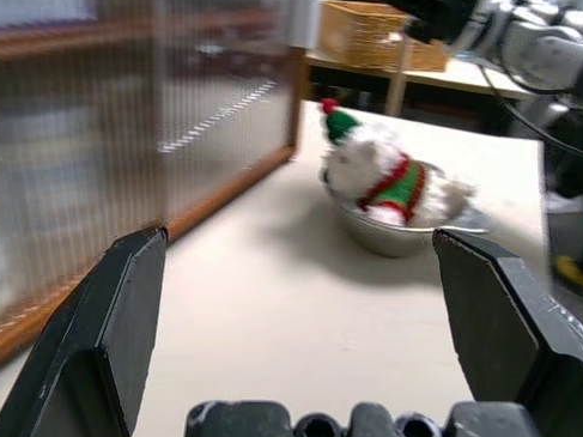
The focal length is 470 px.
The depth at the toy located at x=374, y=170 is 385 mm.
Between the surface at x=410, y=206 and the surface at x=244, y=153, the one closer to the camera is the surface at x=410, y=206.
Between the surface at x=396, y=187 and the surface at x=520, y=297, the one more in the foreground is the surface at x=520, y=297.
From where the picture was taken, the surface at x=134, y=323 is about 80 mm away.
Relative to the camera, the surface at x=128, y=293 sits at a depth of 78 mm.
